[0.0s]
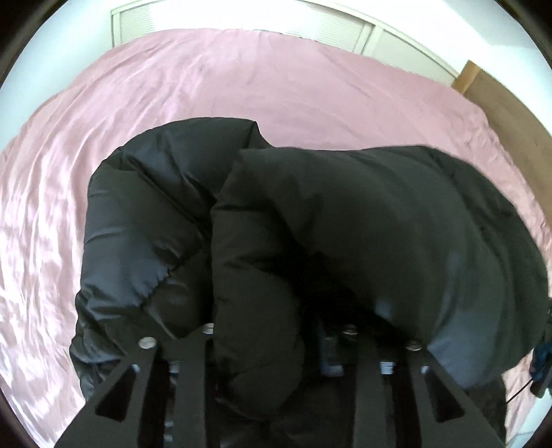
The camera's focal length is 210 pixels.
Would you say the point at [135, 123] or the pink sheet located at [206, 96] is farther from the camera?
pink sheet located at [206, 96]
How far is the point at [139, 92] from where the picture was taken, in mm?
263
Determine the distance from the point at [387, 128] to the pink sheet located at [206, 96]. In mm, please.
363
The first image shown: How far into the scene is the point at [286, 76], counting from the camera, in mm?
378
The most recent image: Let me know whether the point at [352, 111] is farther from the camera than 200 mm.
yep
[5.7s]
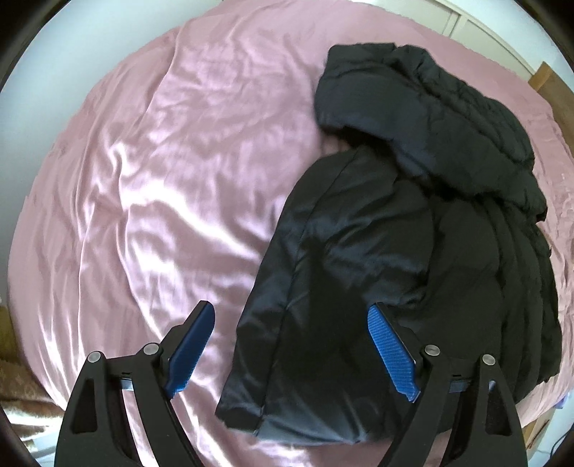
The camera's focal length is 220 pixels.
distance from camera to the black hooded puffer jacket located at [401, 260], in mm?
182
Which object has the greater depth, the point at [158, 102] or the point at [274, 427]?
point at [158, 102]
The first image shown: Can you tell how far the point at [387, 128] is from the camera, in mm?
372
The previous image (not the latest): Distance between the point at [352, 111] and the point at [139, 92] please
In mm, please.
423
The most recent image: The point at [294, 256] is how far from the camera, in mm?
186
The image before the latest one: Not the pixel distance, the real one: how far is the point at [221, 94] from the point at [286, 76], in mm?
182
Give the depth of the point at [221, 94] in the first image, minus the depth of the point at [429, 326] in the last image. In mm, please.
126
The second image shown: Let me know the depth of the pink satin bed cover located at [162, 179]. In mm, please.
231
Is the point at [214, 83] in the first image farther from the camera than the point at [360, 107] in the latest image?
yep
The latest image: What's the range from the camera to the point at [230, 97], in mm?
273
